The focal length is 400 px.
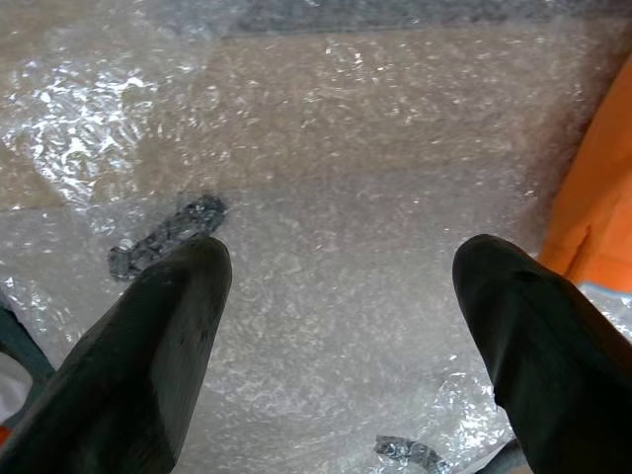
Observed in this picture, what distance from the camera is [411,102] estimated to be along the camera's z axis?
150mm

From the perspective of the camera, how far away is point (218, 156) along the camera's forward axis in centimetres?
14.7

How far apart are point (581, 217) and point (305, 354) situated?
147 mm

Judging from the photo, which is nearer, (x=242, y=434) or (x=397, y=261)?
(x=397, y=261)

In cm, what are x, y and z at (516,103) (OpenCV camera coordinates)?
(7.9, -5.2, 16.0)

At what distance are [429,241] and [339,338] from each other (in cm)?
6.8

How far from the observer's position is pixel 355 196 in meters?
0.17

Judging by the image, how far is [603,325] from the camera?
62mm

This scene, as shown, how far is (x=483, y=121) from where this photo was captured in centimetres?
16.2

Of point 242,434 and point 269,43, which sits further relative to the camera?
point 242,434

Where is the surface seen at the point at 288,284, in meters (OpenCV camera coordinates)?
(-0.014, 0.023, 0.184)

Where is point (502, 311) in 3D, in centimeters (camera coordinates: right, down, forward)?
(3.4, 1.5, 7.6)

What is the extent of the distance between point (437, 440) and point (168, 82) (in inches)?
10.35

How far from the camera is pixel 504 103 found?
159 mm

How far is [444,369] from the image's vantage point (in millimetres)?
239

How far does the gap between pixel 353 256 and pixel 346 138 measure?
56 millimetres

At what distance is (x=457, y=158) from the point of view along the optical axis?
0.17 meters

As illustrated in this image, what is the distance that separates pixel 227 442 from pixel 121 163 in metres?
0.17

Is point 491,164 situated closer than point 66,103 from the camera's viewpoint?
No

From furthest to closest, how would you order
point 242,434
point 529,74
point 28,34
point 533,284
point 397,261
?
point 242,434
point 397,261
point 529,74
point 28,34
point 533,284

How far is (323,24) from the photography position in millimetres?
133

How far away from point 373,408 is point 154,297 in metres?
0.21

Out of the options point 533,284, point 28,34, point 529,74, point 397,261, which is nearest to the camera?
point 533,284
